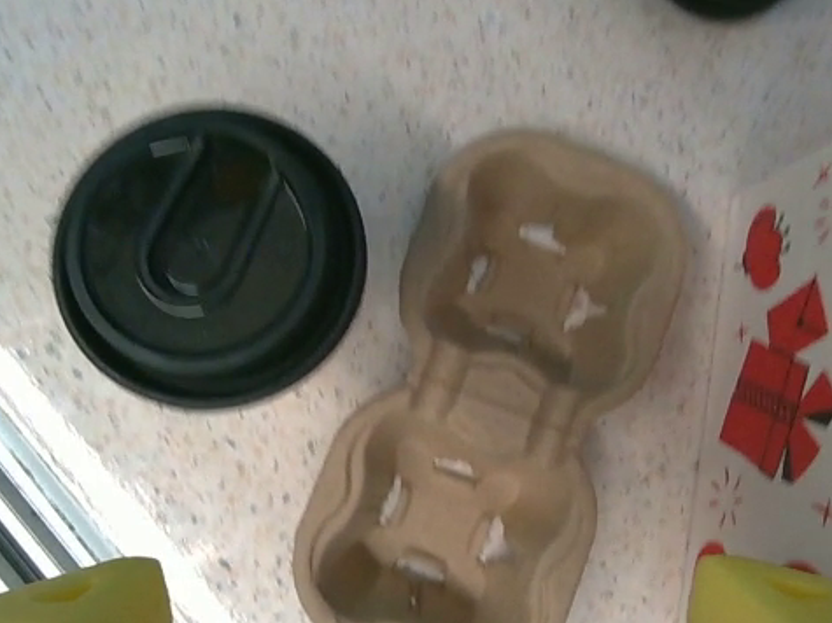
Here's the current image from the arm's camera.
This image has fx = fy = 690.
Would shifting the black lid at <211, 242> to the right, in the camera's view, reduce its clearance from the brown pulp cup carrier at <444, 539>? yes
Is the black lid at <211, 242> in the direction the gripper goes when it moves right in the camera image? no
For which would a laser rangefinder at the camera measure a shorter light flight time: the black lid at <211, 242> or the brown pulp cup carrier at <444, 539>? the black lid
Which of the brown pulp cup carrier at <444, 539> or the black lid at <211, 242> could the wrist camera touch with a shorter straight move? the black lid
